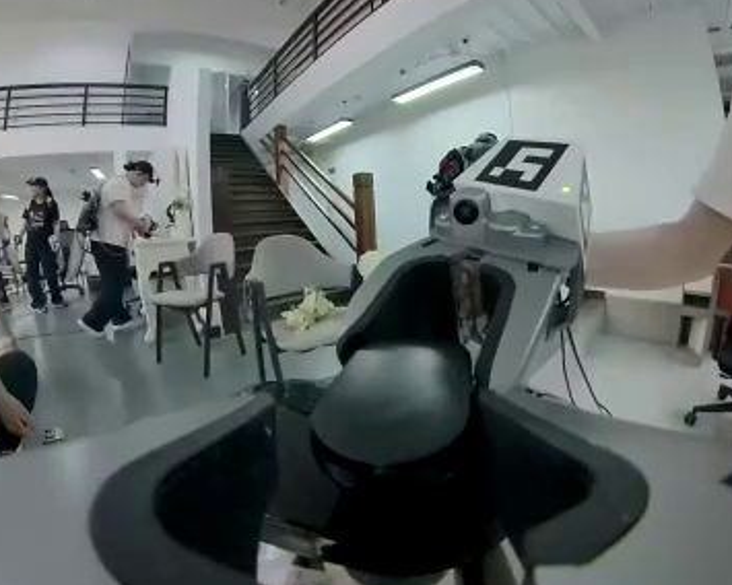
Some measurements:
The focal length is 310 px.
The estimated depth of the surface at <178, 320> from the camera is 260.1 centimetres.
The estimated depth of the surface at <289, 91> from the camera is 363.9 centimetres.
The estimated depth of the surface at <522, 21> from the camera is 197.0 centimetres.
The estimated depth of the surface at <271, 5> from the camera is 450.5 centimetres.
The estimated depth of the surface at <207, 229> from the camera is 211.4 centimetres.
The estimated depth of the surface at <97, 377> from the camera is 162.3 centimetres.
